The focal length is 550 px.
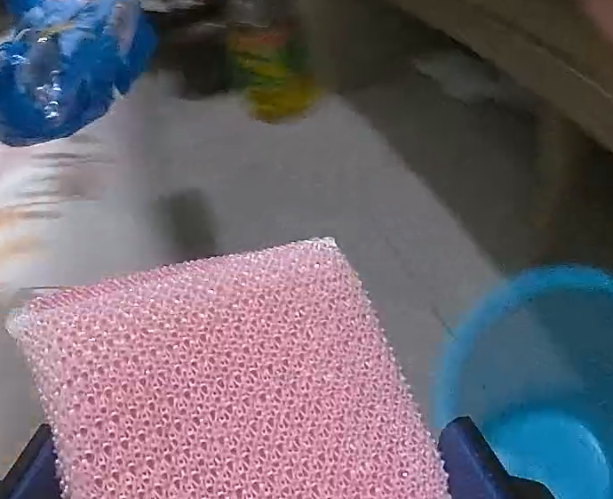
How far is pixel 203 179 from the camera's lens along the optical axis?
1.094m

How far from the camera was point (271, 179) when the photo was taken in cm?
103.9

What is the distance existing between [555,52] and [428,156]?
502mm

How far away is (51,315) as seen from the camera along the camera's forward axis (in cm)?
10.3

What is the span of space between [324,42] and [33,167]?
35.15 inches

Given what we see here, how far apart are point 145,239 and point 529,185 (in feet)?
2.430

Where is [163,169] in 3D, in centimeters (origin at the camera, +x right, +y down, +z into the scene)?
(-30.8, -17.7, 115.6)

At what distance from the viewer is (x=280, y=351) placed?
0.110 metres

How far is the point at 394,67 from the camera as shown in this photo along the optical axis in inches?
46.18

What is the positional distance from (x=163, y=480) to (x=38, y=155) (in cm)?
28.8

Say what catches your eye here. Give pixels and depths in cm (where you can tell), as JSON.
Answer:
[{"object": "blue wrapper", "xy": [67, 63]}, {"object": "pink sponge", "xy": [249, 484], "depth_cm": 9.2}]

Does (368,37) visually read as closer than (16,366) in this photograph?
No

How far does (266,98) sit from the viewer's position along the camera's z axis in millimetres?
1134

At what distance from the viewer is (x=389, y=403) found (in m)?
0.109

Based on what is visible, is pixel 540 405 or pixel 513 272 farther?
pixel 513 272

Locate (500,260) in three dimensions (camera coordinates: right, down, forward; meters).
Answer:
(0.289, 0.012, 0.777)

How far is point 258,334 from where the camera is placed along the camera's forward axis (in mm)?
111

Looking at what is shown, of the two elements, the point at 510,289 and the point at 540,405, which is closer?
the point at 510,289
